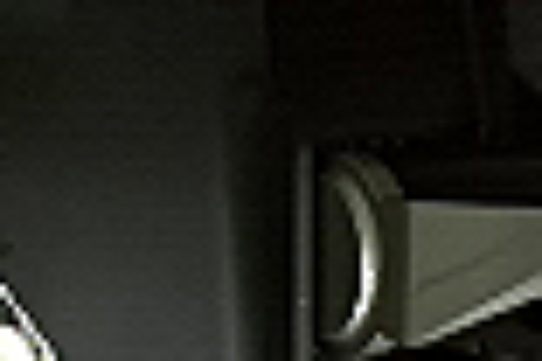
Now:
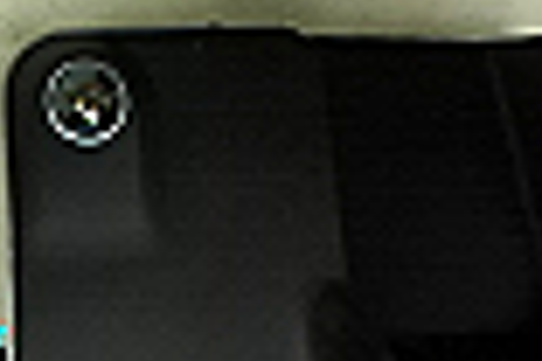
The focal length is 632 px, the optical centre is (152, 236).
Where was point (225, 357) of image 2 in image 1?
[141, 138]
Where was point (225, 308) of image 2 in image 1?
[142, 89]
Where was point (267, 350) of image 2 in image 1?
[184, 132]
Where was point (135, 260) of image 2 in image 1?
[47, 35]
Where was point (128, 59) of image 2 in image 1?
out of view
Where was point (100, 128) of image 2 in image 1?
out of view
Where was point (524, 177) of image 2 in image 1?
out of view
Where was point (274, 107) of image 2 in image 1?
out of view
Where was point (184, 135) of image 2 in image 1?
out of view
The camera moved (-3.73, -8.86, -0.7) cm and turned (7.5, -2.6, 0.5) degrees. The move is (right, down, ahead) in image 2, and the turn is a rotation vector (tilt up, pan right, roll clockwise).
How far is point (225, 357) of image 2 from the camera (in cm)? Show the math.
Same point in image 1: (141, 138)
Lens distortion: small
Without the rotation = (141, 138) rotated by (-7.5, 2.6, -0.5) degrees = (169, 221)
Parallax in y = 221 − 357 = -136 px
Pixels from centre = 221 − 236 = -15 px
Depth = (focal length × move down − pixels from centre × move ahead) / parallax = (632 × (-8.86) − (-15) × (-0.7)) / (-136) = (-5599.52 − 10.5) / (-136) = -5610.02 / (-136) = 41.3 cm
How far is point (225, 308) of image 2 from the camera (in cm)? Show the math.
Same point in image 1: (142, 89)
Lens distortion: small
Without the rotation = (142, 89) rotated by (-7.5, 2.6, -0.5) degrees = (170, 174)
Parallax in y = 174 − 308 = -134 px
Pixels from centre = 174 − 236 = -62 px
Depth = (focal length × move down − pixels from centre × move ahead) / parallax = (632 × (-8.86) − (-62) × (-0.7)) / (-134) = (-5599.52 − 43.4) / (-134) = -5642.92 / (-134) = 42.1 cm
